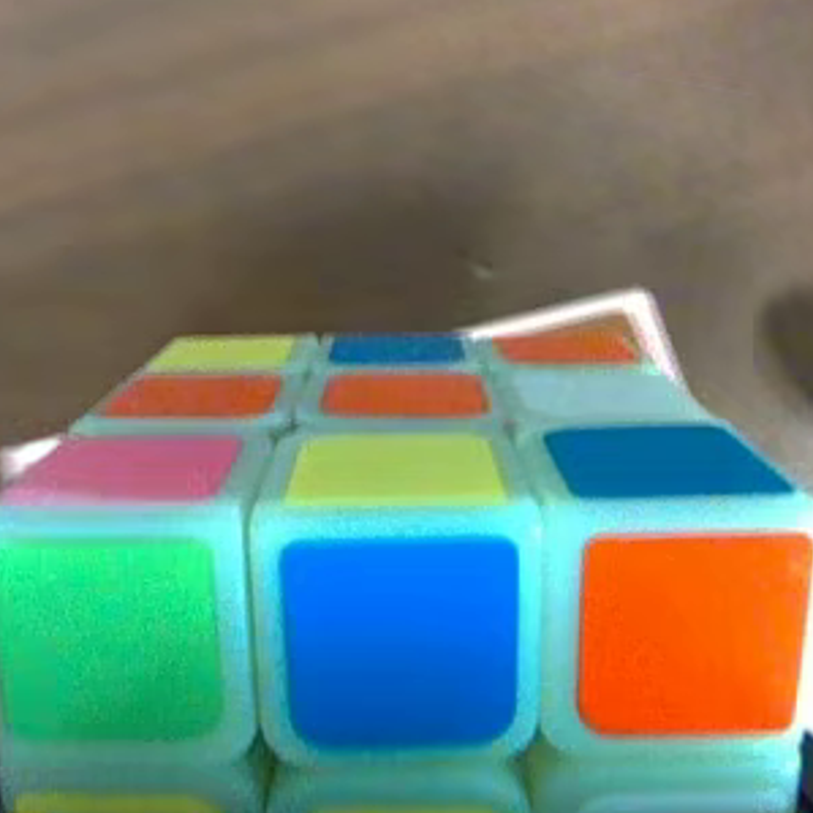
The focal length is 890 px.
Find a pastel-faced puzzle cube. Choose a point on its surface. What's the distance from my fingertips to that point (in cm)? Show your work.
Where the fingertips would meet: pixel (400, 701), depth ≈ 9.5 cm
Pastel-faced puzzle cube: pixel (395, 512), depth ≈ 5.7 cm
Forward = object depth − fingertip depth = 5.7 − 9.5 = -3.8 cm
Right of the fingertips ≈ 0.0 cm
Down from the fingertips ≈ -2.6 cm
Distance = √(forward² + right² + down²) = √((-3.8)² + 0.0² + (-2.6)²) = 4.6 cm
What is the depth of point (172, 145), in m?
0.38
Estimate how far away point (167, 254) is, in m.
0.36
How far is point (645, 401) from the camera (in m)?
0.08
